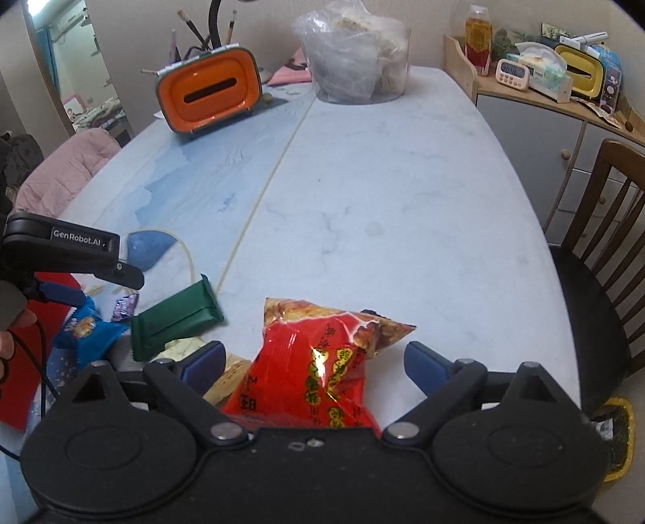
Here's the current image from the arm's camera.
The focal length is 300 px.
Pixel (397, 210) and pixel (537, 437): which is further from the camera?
pixel (397, 210)
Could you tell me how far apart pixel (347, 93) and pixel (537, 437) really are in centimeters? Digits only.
55.3
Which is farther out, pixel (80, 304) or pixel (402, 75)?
pixel (402, 75)
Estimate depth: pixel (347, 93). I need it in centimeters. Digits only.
46.5
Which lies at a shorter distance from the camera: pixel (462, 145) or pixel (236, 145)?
pixel (462, 145)
